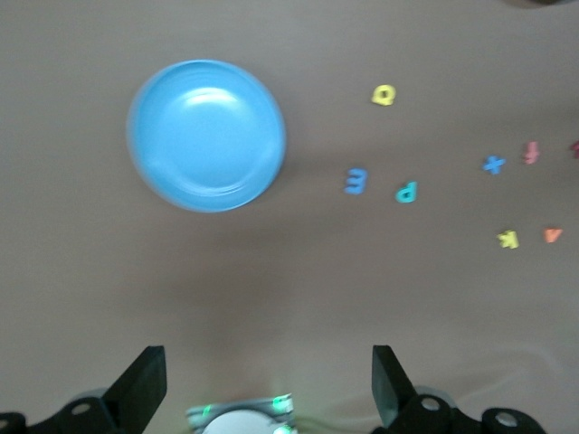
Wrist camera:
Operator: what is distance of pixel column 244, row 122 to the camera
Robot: 477 mm
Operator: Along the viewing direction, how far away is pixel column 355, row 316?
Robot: 613 mm
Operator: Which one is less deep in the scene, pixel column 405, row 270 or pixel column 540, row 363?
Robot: pixel column 405, row 270
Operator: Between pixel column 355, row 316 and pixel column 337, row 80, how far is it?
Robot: 388 mm
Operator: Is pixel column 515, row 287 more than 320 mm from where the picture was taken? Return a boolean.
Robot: true
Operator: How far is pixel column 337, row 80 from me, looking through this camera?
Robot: 475 mm
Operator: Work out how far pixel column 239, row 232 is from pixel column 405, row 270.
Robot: 284 mm
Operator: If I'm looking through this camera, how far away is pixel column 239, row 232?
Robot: 541 mm
